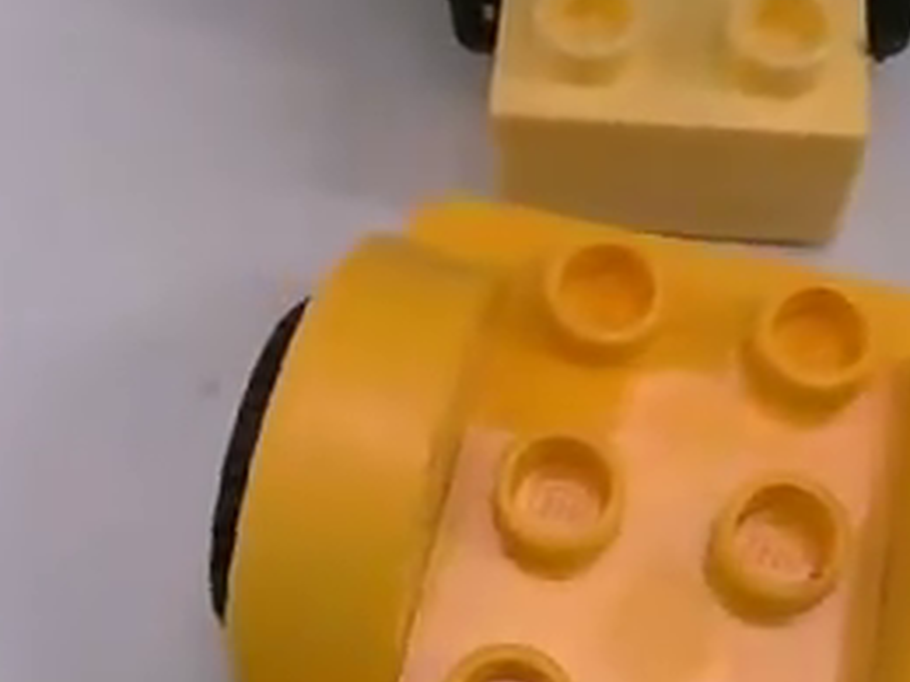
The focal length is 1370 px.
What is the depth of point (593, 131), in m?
0.11
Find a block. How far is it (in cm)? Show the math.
Location: (680, 64)
Edge pixels: (500, 4), (863, 31)
Span in pixels = sqrt((863 - 500)^2 + (31 - 4)^2) = 364 px
Actual span: about 3.1 cm
Depth = focal length * actual span / span in pixels = 1370 * 3.1 / 364 = 11.7 cm
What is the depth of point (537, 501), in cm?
9.7
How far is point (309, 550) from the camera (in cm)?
8.6
